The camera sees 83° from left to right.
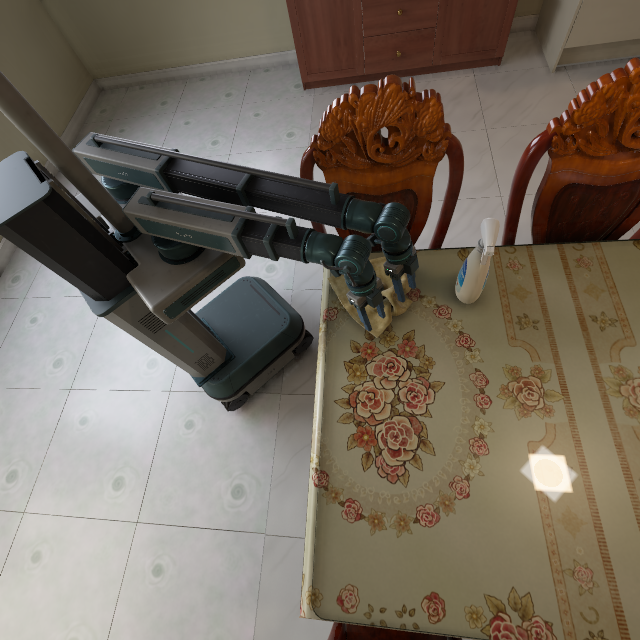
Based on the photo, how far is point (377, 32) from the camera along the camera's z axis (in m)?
2.482

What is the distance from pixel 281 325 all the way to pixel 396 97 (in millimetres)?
1047

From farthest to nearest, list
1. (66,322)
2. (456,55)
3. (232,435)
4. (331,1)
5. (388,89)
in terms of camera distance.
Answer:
1. (456,55)
2. (331,1)
3. (66,322)
4. (232,435)
5. (388,89)

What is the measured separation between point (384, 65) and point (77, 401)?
9.946 ft

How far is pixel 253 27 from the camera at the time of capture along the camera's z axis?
287.9 cm

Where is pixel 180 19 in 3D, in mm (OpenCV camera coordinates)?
(-1114, -2399, 2860)

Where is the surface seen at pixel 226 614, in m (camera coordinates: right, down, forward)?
(-0.366, 1.153, 1.403)

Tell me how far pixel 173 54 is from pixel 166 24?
0.725 ft

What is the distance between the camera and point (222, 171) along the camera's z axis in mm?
884

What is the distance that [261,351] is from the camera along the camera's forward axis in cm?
161.3

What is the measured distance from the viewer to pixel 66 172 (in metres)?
0.835

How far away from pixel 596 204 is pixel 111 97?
3.972m

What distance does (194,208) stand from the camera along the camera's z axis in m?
0.825

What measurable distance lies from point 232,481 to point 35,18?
12.247ft

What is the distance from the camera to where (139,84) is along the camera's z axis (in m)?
3.330

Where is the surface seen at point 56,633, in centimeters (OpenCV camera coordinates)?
(-107.7, 128.2, 146.5)

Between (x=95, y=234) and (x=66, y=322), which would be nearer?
(x=95, y=234)

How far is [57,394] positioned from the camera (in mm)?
1974

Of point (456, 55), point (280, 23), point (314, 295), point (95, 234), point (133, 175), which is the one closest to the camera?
point (95, 234)

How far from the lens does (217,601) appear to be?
142.7 centimetres

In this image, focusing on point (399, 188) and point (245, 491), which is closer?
point (399, 188)

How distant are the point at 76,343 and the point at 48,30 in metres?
2.685

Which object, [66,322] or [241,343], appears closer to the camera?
[241,343]
